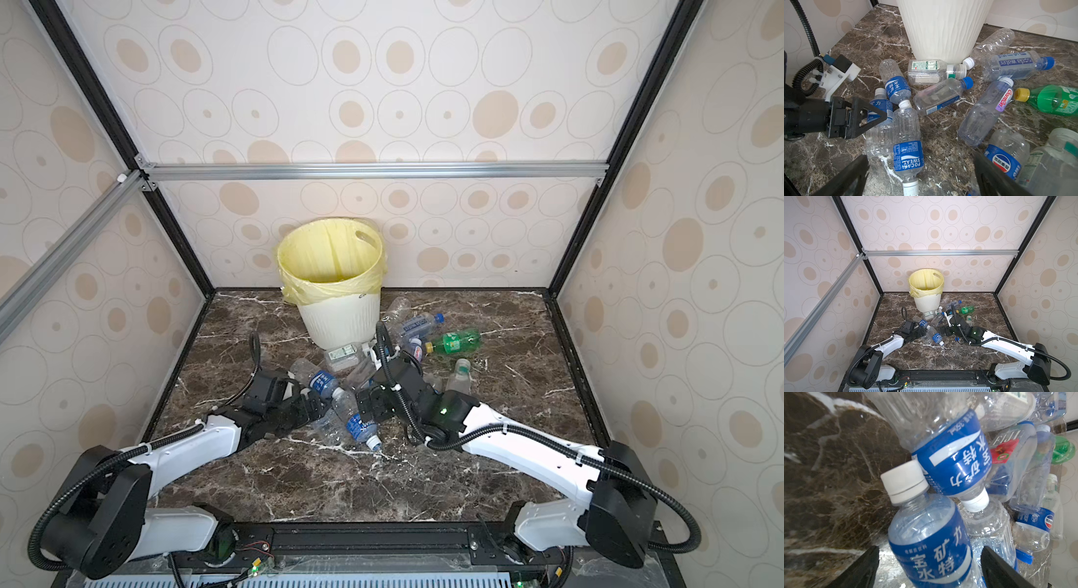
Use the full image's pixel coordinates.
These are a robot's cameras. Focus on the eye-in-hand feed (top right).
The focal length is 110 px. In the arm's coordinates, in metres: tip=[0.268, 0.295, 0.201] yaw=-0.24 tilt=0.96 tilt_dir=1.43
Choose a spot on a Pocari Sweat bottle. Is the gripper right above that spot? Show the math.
Pocari Sweat bottle: pixel (908, 135)
Spot straight below the gripper: (932, 158)
Offset right in the image: about -0.043 m
Offset up in the image: about 0.041 m
Image right, in the arm's axes = (cos(yaw), sin(yaw)) = (cos(-0.24), sin(-0.24)) = (0.971, -0.238)
Image up, in the arm's axes = (-sin(yaw), cos(yaw)) = (0.238, 0.971)
Move = offset right * image right + offset up * image up = -0.043 * (0.971, -0.238) + 0.041 * (0.238, 0.971) = (-0.032, 0.050) m
Goal = tip + move = (0.268, 0.295) + (-0.032, 0.050) = (0.236, 0.345) m
Distance to move = sqrt((-0.032)^2 + 0.050^2) = 0.059 m
Lined up (within 0.02 m)? 0.059 >= 0.02, so no
